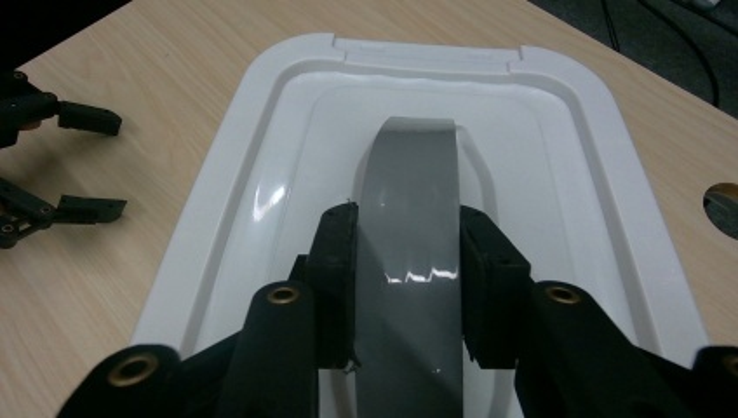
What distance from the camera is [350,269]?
75mm

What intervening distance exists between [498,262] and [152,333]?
85 millimetres

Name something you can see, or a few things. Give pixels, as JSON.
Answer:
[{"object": "grey arched lid handle", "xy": [408, 218]}]

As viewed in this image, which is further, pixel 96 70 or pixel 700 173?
pixel 96 70

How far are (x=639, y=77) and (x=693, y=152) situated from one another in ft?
0.273

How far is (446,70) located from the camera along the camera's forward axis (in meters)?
0.177

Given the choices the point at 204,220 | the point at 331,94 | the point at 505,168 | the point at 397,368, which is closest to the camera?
the point at 397,368

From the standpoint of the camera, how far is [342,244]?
79 millimetres

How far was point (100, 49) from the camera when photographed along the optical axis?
0.364 m

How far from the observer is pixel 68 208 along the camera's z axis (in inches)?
10.07

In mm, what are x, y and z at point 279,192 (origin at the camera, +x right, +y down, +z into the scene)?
(-34, -6, 145)

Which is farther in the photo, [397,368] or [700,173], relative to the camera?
[700,173]

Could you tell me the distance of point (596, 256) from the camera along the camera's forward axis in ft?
0.411

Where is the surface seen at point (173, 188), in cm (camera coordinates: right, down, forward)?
(-15.6, -1.6, 30.2)

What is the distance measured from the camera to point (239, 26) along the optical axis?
1.223 feet

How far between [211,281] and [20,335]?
0.252 meters

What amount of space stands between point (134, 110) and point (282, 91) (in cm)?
23.2

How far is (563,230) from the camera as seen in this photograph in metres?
0.134
